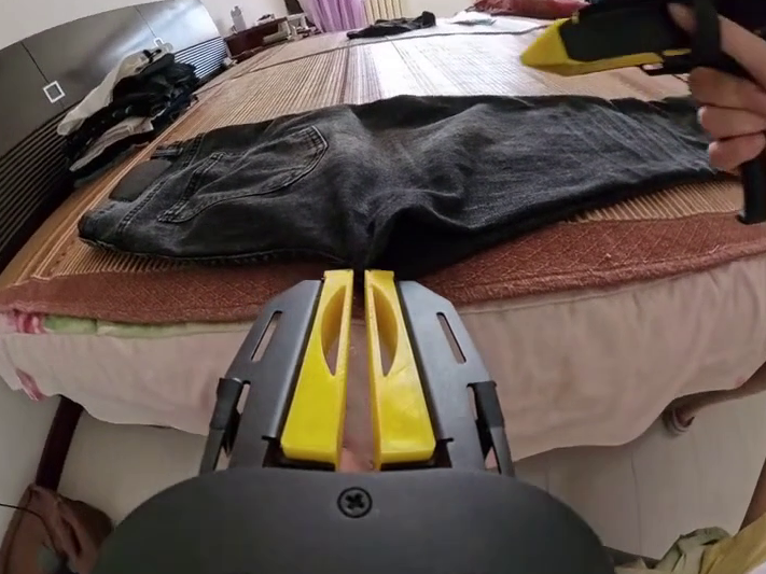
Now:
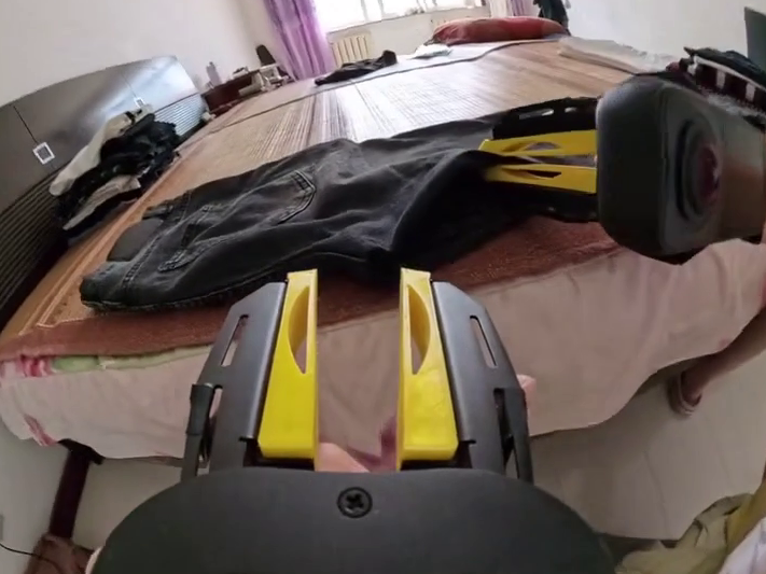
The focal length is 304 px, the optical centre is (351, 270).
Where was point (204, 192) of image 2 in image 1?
[218, 137]
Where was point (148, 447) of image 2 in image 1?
[147, 417]
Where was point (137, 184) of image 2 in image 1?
[150, 127]
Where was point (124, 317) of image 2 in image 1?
[128, 276]
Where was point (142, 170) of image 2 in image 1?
[157, 112]
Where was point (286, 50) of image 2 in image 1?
[315, 0]
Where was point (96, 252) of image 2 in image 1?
[102, 196]
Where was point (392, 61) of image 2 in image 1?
[431, 23]
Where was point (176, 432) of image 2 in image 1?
[181, 410]
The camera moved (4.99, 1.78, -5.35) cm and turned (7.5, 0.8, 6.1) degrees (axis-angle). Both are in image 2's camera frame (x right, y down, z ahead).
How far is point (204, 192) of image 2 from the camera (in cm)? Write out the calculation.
Match in image 1: (218, 137)
Lens distortion: too large to triangulate
Depth ≈ 62.6 cm
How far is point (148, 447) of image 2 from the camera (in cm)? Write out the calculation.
Match in image 1: (147, 417)
Lens distortion: too large to triangulate
Depth ≈ 42.7 cm
